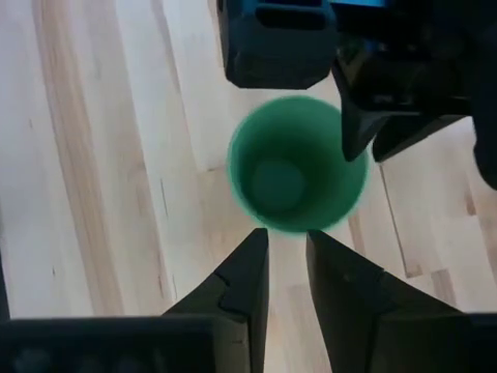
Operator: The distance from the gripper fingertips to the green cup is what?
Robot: About 22.3 cm.
